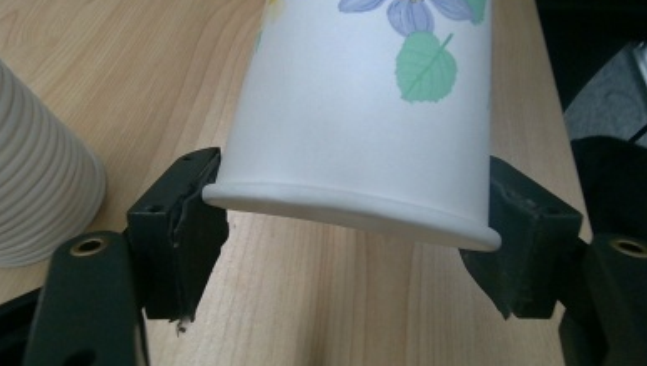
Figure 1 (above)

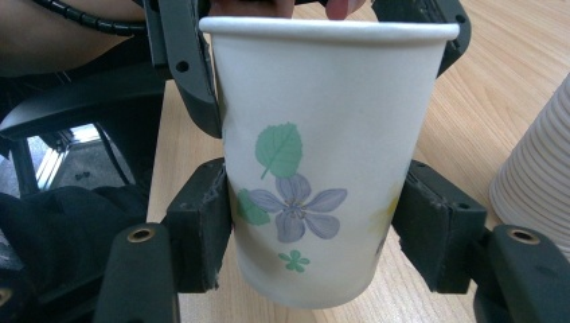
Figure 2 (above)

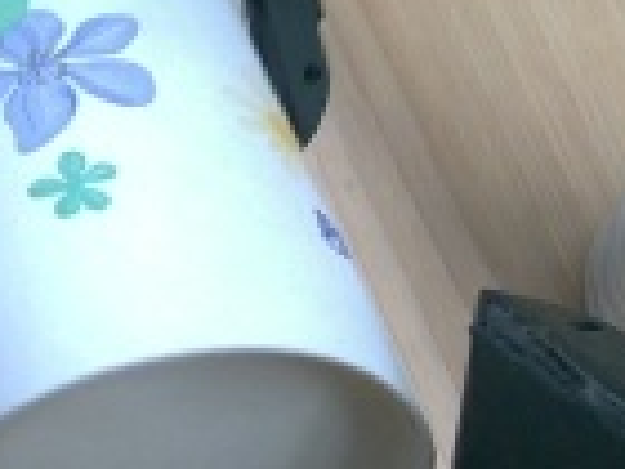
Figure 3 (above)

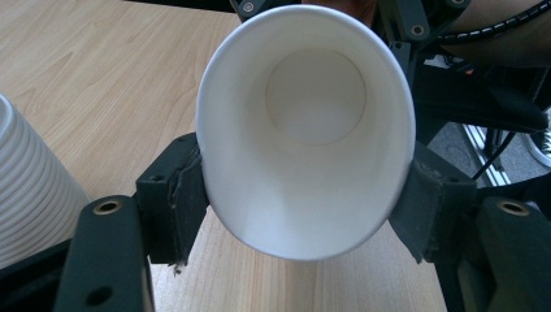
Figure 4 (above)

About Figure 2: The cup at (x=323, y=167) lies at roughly 65 millimeters from the camera.
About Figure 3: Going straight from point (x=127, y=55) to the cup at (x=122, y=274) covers 31 millimeters.
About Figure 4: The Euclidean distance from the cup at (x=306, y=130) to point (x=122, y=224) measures 75 millimeters.
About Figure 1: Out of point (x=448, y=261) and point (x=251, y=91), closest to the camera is point (x=251, y=91).
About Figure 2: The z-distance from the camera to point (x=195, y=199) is 72 millimeters.
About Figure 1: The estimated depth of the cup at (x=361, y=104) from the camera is 61 millimeters.
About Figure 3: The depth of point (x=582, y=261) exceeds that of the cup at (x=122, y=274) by 174 millimeters.
